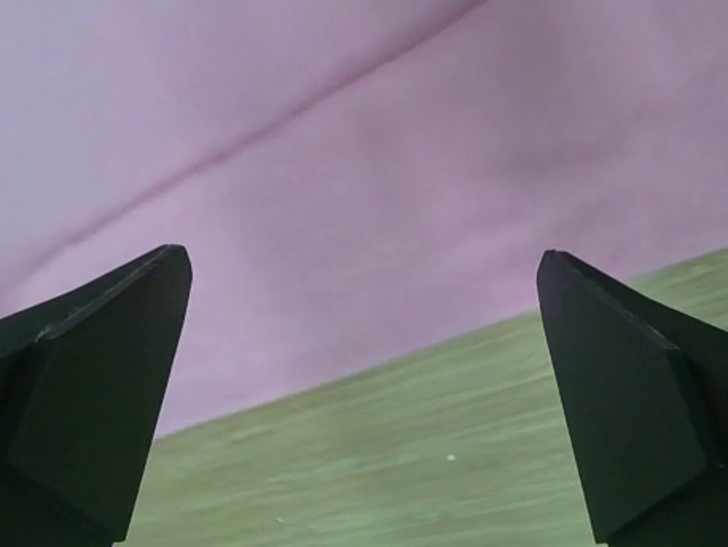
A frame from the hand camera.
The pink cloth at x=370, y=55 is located 11 centimetres from the end effector's fingertips.
